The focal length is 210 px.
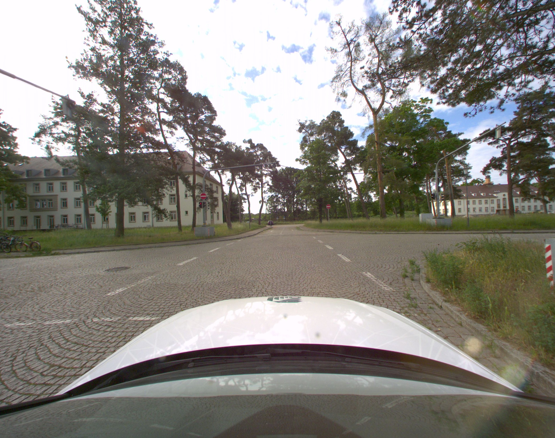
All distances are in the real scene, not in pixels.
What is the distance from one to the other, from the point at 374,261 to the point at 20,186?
6510 cm

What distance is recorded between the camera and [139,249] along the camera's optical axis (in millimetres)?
13864

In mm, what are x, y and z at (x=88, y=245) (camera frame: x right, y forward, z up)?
(-13774, 14813, -1972)

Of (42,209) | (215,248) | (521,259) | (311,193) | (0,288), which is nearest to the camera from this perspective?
(521,259)

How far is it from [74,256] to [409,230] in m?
24.8

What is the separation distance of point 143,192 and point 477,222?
2873 cm

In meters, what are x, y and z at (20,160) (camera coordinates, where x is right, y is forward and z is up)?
(-51.20, 40.78, 11.19)

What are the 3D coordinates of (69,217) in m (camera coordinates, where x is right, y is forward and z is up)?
(-45.11, 44.24, -0.03)

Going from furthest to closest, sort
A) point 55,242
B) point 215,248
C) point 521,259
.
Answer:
point 55,242 > point 215,248 > point 521,259

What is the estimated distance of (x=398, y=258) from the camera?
7462mm

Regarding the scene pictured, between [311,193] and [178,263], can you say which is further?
[311,193]

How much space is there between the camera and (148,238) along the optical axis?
1859cm

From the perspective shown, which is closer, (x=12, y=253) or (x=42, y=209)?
(x=12, y=253)

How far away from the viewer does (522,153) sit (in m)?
24.0

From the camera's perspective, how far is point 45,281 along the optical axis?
613 cm

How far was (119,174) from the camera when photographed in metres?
19.6

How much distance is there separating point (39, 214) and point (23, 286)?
59143mm

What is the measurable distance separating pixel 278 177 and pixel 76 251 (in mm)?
36320

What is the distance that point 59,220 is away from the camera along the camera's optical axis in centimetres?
4436

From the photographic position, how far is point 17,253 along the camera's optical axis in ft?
44.1

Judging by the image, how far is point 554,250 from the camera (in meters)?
2.87

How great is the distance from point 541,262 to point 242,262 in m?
7.12

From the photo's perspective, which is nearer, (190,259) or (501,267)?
(501,267)
